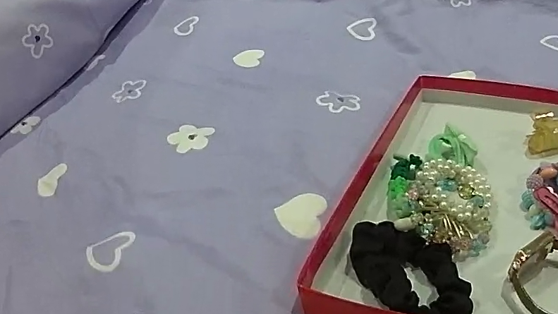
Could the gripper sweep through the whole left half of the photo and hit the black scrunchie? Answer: no
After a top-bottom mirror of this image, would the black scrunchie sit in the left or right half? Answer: right
